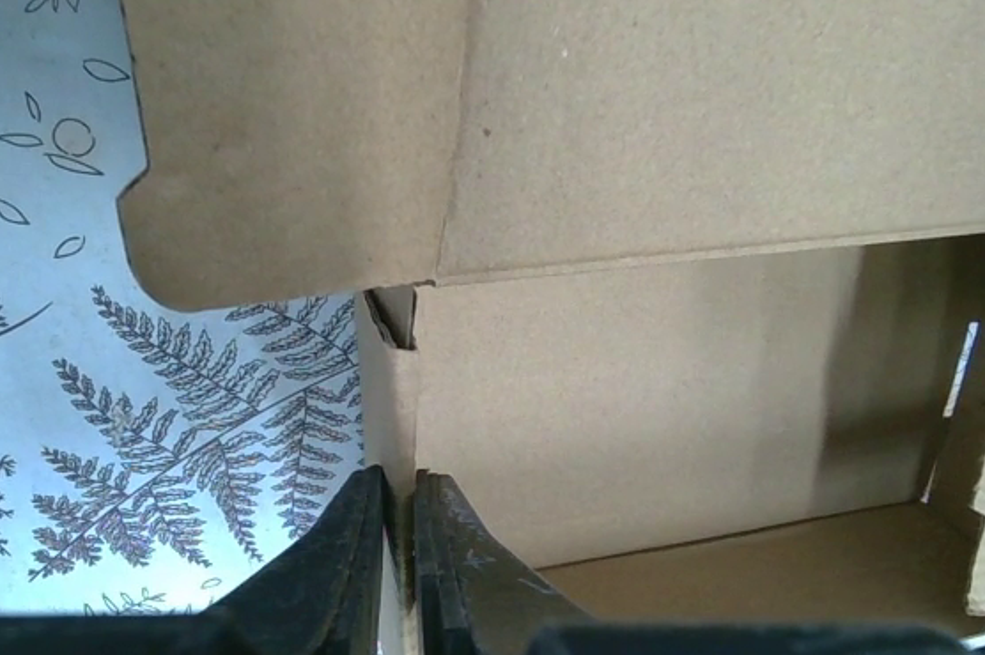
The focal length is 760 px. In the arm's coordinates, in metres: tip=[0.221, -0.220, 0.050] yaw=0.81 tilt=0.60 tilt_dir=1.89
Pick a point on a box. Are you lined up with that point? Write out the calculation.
Box: pixel (672, 183)
Where the gripper would land if it went straight down: (357, 415)
Error right in the picture ≈ 0.035 m
Error up in the picture ≈ 0.059 m
Picture right, in the arm's axes = (cos(yaw), sin(yaw)) = (cos(0.81), sin(0.81)) = (0.689, 0.724)
Picture up, in the arm's axes = (-sin(yaw), cos(yaw)) = (-0.724, 0.689)
Move = error right · picture right + error up · picture up = 0.035 · (0.689, 0.724) + 0.059 · (-0.724, 0.689) = (-0.019, 0.066) m
New position = tip + move = (0.221, -0.220) + (-0.019, 0.066) = (0.202, -0.154) m
Distance to move = √((-0.019)² + 0.066²) = 0.069 m
Lined up (within 0.02 m)? 0.069 ≥ 0.02, so no
